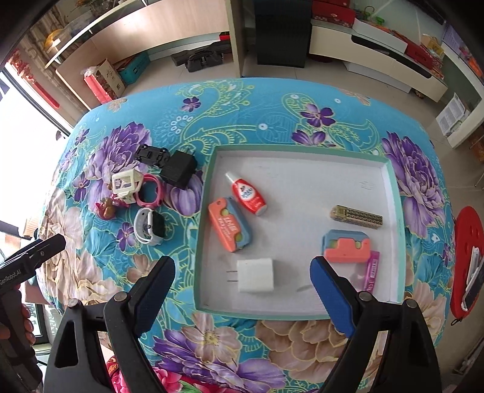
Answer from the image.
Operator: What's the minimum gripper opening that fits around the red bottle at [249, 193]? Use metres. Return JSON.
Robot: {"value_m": 0.028}
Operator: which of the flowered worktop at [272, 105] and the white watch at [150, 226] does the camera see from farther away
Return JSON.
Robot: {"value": "flowered worktop"}
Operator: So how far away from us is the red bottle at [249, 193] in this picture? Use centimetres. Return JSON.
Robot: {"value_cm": 24.3}
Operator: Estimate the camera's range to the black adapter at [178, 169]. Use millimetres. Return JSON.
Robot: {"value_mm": 264}
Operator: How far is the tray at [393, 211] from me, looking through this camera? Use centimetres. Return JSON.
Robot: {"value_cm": 22.1}
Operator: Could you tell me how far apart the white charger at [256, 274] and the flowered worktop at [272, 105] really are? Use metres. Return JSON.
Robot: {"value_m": 0.287}
